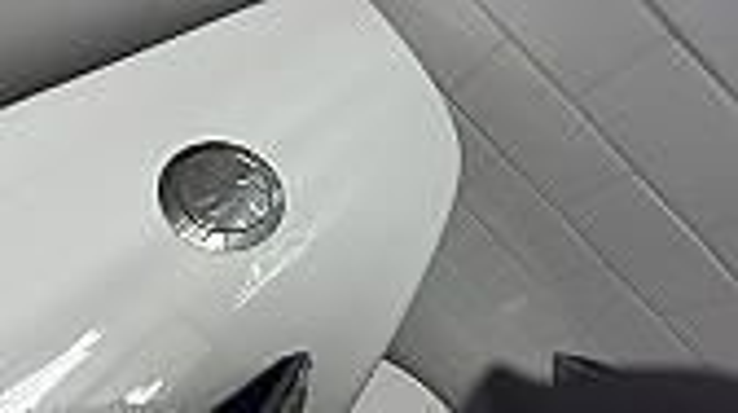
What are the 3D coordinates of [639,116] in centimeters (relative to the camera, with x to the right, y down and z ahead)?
(23.9, -8.8, 34.0)

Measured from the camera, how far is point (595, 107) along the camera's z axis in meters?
0.356

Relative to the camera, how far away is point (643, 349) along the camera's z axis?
0.436 m

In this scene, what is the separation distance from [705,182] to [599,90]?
0.117 meters

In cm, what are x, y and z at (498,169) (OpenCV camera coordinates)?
(14.9, -5.3, 43.3)

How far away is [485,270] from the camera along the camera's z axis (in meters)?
0.505

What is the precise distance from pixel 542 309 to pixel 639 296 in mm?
106

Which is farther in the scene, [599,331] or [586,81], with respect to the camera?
[599,331]

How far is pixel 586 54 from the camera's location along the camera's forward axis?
34.0 centimetres

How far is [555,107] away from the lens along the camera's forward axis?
1.224 feet

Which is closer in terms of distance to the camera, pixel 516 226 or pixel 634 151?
pixel 634 151

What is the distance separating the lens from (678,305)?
1.290ft

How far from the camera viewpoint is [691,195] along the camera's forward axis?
34.3 cm

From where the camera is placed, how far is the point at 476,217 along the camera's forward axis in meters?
0.476

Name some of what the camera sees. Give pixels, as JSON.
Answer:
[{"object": "flush button", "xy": [221, 195]}]

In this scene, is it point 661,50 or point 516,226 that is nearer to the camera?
point 661,50

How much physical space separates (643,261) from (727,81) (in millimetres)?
176

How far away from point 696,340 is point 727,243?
0.117 metres
